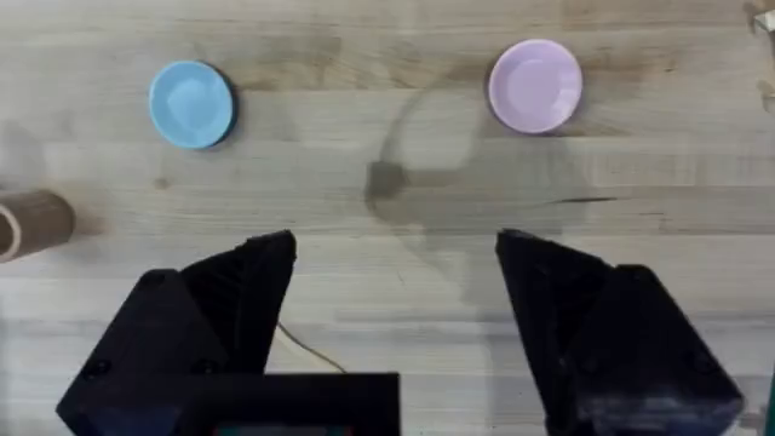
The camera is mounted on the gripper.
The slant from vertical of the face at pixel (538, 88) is 88 degrees.
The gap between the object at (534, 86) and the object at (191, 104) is 0.23 m.
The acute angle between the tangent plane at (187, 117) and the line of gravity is 87 degrees.
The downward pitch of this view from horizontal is 78 degrees.
